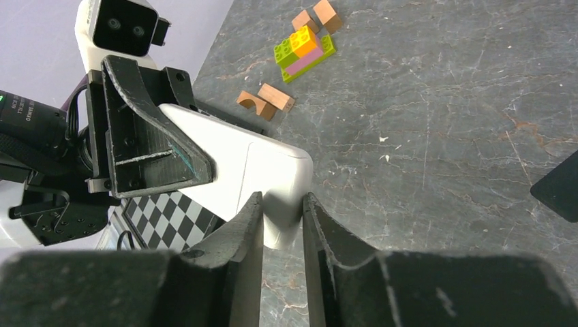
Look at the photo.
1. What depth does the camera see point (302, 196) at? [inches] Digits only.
5.6
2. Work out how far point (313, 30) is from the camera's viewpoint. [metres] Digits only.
0.467
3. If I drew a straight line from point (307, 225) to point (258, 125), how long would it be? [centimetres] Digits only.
40.9
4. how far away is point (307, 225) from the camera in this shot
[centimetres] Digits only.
10.5
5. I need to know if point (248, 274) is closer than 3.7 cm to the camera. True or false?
false
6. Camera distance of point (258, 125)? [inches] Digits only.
19.7
